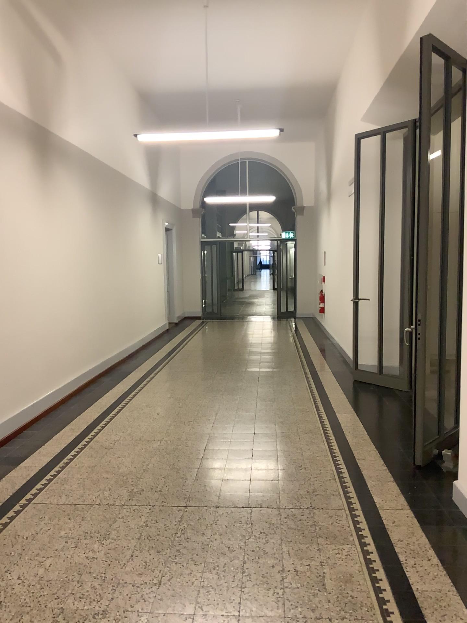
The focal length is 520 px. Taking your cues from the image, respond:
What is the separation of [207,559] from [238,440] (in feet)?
5.72

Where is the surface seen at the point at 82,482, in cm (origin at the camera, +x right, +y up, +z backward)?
(-105, -124, -361)

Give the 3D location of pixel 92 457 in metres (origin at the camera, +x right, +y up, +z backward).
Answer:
(-1.09, -1.19, -4.04)

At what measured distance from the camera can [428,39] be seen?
13.0ft

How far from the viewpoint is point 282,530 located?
9.67 ft

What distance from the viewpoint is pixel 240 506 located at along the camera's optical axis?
3244 millimetres

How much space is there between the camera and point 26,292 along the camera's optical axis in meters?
4.95

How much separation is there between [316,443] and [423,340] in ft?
4.09

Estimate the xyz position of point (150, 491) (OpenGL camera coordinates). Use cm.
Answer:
(-55, -125, -345)

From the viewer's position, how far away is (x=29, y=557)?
2.71 metres

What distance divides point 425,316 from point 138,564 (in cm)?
254

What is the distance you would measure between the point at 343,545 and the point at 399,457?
54.8 inches

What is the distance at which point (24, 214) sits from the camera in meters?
4.89

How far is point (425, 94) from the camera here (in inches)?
158

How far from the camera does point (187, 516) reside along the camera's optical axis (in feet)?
10.2

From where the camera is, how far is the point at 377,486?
3.49m

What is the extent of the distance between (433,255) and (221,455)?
2.21 metres

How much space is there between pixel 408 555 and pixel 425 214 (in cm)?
230
